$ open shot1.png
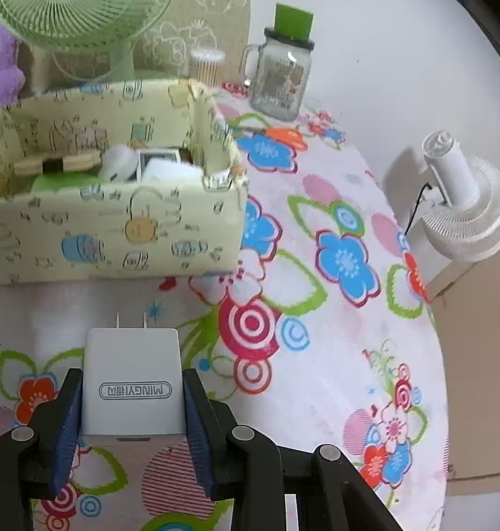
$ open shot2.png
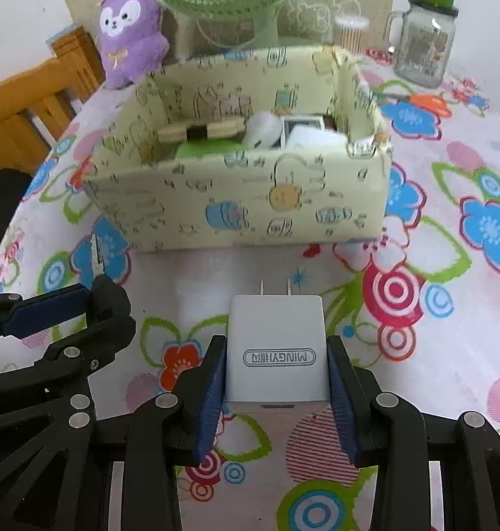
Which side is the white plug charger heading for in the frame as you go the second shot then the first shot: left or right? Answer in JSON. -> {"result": "left"}
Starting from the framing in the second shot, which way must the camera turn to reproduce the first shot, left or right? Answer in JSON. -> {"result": "right"}
